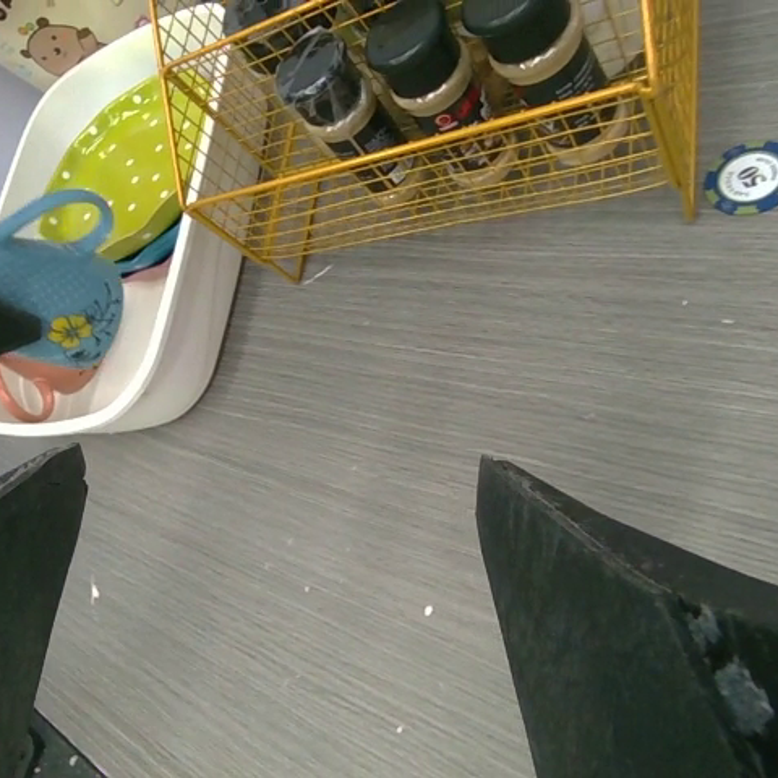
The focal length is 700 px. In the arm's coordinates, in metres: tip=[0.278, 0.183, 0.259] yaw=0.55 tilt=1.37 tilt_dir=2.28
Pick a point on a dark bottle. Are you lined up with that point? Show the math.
Dark bottle: pixel (542, 55)
Going straight down, the gripper lands at: (594, 607)
Error right in the picture ≈ 0.048 m, ignoring height (the point only appears left of the landing spot because of the viewpoint)
Error up in the picture ≈ 0.211 m
Picture right, in the arm's axes = (cos(yaw), sin(yaw)) = (cos(0.55), sin(0.55)) = (0.853, 0.523)
Picture up, in the arm's axes = (-sin(yaw), cos(yaw)) = (-0.523, 0.853)
Move = error right · picture right + error up · picture up = 0.048 · (0.853, 0.523) + 0.211 · (-0.523, 0.853) = (-0.069, 0.205) m
Target = tip + move = (0.278, 0.183) + (-0.069, 0.205) = (0.209, 0.388) m
Distance to move = √((-0.069)² + 0.205²) = 0.216 m
Lined up (within 0.02 m)? 0.216 ≥ 0.02, so no
